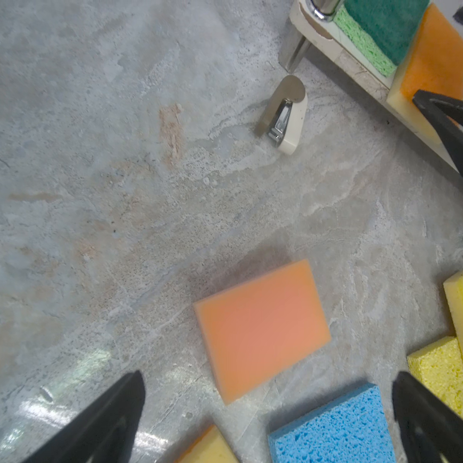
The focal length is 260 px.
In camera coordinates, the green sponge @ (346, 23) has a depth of 22.1 centimetres.
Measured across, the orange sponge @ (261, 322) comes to 7.0 centimetres.
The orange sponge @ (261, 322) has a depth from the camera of 20.2 centimetres.
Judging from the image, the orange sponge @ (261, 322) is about 9.9 centimetres long.
